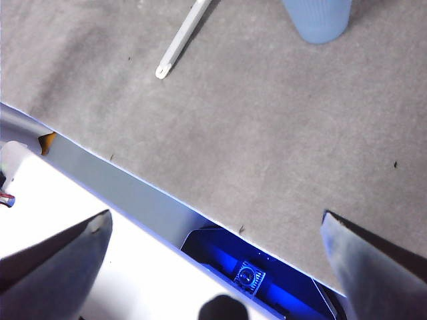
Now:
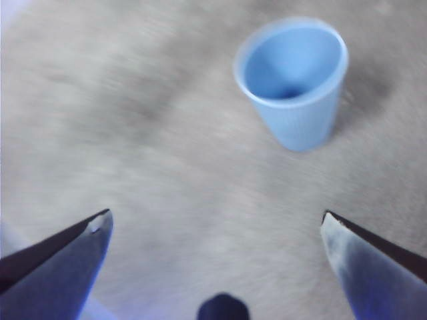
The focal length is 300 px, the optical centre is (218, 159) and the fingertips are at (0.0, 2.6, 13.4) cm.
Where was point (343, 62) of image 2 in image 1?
out of view
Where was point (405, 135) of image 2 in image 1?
[419, 18]
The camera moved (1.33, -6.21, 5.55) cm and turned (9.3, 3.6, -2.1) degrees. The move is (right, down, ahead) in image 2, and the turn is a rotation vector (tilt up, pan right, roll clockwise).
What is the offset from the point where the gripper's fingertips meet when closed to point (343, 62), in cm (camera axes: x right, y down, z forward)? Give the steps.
Same point in image 1: out of view, so can't triangulate
Depth by eye ≈ 21.6 cm
Right of the camera = (x − centre x) × depth ÷ focal length = (343 − 218) × 21.6 ÷ 300 = 9.0 cm
Down from the camera = (y − centre y) × depth ÷ focal length = (62 − 159) × 21.6 ÷ 300 = -7.0 cm
Offset = (right, down, depth) − fingertips = (9.0, -7.0, 21.6) − (0.0, 2.6, 13.4) = (9.0, -9.6, 8.2) cm
Between the fingers? no
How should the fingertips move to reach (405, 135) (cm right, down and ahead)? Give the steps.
Same point in image 1: (419, 18)
Lens distortion: small
With the camera's turn undone = (419, 18) rotated by (-9.3, -3.6, 2.1) degrees = (386, 84)
Disparity in y = 84 − 135 = -51 px
Pixels from centre = 84 − 159 = -75 px
Depth = (focal length × move down − pixels from centre × move ahead) ÷ disparity = (300 × (-6.21) − (-75) × 5.55) ÷ (-51) = (-1863 − (-416.25)) ÷ (-51) = -1446.75 ÷ (-51) = 28.4 cm
Right of the camera ≈ 17.5 cm
Down from the camera ≈ -2.3 cm
Offset = (right, down, depth) − fingertips = (17.5, -2.3, 28.4) − (0.0, 2.6, 13.4) = (17.5, -4.9, 15.0) cm
Between the fingers? no
